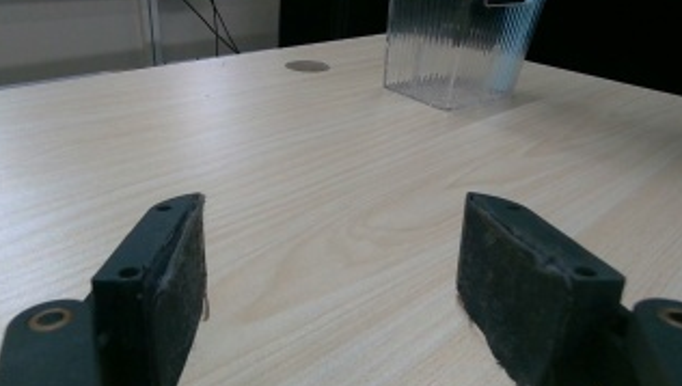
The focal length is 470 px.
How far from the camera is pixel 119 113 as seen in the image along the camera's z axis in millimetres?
349

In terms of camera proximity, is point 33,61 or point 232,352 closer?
point 232,352

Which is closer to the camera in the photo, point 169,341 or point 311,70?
point 169,341

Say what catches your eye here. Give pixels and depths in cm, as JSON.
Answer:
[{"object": "distant container", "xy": [458, 31], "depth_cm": 37.4}]

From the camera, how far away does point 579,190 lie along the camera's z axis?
0.305 meters

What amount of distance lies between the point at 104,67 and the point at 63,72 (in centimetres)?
13.3

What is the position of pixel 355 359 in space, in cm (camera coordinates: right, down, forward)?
(0.4, 5.9, 16.8)

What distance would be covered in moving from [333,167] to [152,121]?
0.147 meters

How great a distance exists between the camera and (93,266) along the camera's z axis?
0.635 feet

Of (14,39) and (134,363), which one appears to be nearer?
(134,363)

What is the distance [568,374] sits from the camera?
0.075 m

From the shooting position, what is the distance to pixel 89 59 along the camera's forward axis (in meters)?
1.501

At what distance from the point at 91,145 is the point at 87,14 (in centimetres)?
142.5

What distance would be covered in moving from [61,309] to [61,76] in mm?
1709

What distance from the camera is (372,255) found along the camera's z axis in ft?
0.732

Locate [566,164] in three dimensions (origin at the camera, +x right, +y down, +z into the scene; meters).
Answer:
(0.154, -0.019, 0.338)

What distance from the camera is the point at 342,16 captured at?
1521mm

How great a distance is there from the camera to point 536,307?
79 mm
